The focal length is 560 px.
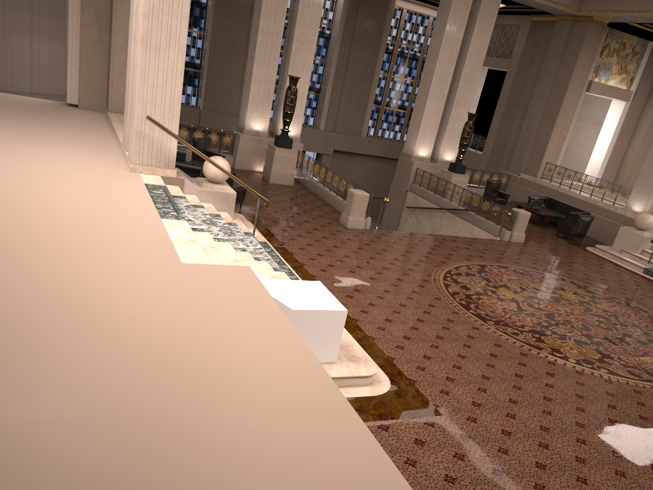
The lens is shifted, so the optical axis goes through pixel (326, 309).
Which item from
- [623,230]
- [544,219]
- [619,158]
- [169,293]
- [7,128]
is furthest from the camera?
[619,158]

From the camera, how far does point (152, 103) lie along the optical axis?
899cm

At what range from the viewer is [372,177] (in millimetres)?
26324

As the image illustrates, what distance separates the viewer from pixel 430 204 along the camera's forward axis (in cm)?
1760

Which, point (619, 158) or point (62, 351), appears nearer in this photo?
point (62, 351)

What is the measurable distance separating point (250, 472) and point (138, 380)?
1.16 m

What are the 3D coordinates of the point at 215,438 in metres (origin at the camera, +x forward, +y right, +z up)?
(3.50, -0.69, -0.80)

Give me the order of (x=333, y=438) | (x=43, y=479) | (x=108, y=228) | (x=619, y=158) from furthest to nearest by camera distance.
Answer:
(x=619, y=158) → (x=108, y=228) → (x=333, y=438) → (x=43, y=479)

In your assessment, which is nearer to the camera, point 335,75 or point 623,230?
point 623,230

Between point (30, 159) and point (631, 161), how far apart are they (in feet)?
70.5

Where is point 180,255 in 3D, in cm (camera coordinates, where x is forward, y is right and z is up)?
(627, -163, 60)

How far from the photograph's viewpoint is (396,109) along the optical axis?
84.2ft

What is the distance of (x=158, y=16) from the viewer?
849 centimetres

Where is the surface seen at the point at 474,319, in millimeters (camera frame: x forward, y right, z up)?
(9055, 2390, -168)

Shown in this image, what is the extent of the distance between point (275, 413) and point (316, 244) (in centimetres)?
743

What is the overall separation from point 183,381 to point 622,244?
15.0m

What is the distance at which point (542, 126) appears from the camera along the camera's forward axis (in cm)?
1995

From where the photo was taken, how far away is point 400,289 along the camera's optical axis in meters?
9.61

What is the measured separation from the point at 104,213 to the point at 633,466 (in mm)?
6817

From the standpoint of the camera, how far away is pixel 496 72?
2683cm

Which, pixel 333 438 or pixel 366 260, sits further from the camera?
pixel 366 260

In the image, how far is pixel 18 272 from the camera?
5.06 metres

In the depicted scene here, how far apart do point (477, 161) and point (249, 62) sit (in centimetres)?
1118
